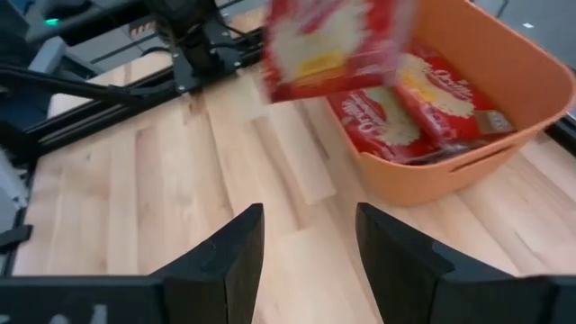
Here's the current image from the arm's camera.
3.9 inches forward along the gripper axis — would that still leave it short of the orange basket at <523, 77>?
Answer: Yep.
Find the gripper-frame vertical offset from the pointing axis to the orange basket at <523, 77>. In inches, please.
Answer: up: 1.4
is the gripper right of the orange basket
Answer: Nope.
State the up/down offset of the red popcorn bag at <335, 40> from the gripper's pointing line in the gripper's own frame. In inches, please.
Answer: up: 2.6
